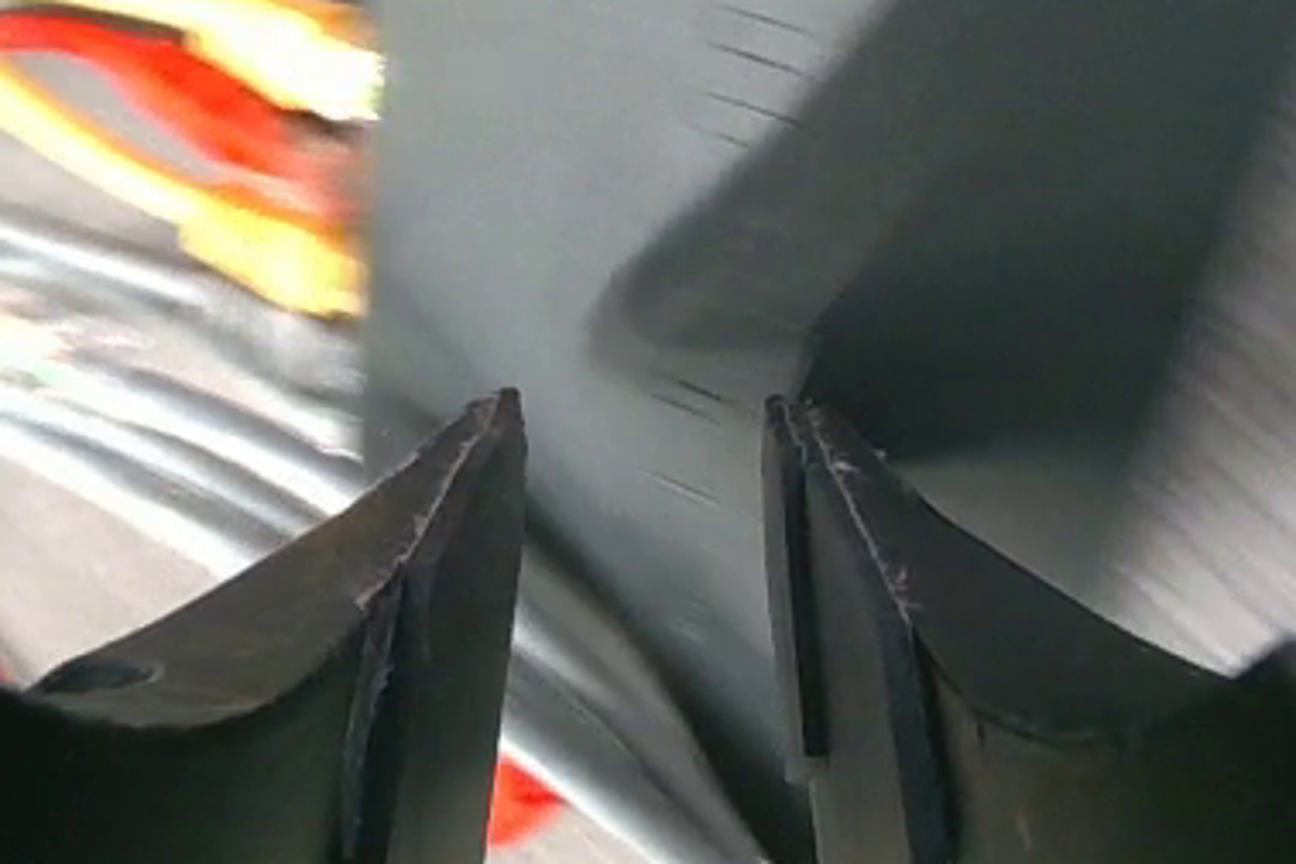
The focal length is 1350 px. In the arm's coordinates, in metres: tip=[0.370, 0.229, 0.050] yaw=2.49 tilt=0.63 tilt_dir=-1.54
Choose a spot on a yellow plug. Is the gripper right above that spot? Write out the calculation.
Yellow plug: at (303, 49)
Where the gripper would land: (683, 392)
Gap right in the image: about -0.061 m
Gap up in the image: about 0.032 m
Image right, in the arm's axes = (cos(yaw), sin(yaw)) = (cos(2.49), sin(2.49)) = (-0.795, 0.606)
Image up, in the arm's axes = (-sin(yaw), cos(yaw)) = (-0.606, -0.795)
Move = gap right * image right + gap up * image up = -0.061 * (-0.795, 0.606) + 0.032 * (-0.606, -0.795) = (0.029, -0.062) m
Goal = tip + move = (0.370, 0.229) + (0.029, -0.062) = (0.399, 0.167) m
Distance to move = sqrt(0.029^2 + (-0.062)^2) = 0.068 m
Lined up (within 0.02 m)? 0.068 >= 0.02, so no
